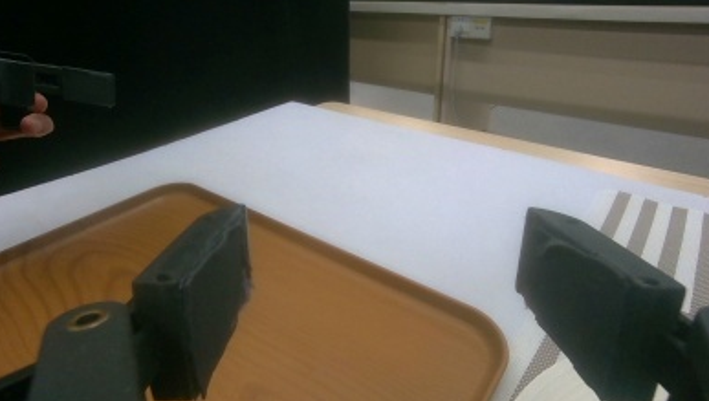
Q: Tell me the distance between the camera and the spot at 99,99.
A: 11.8 in
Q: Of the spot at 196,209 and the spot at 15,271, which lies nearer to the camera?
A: The spot at 15,271
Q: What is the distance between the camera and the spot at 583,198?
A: 15.8 in
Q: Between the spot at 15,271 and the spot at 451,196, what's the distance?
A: 15.5 in
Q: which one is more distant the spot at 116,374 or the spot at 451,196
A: The spot at 451,196
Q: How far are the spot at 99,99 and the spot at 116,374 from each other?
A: 12.5 in
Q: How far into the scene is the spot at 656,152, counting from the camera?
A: 56.9 in
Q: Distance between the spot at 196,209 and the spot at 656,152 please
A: 64.5 in
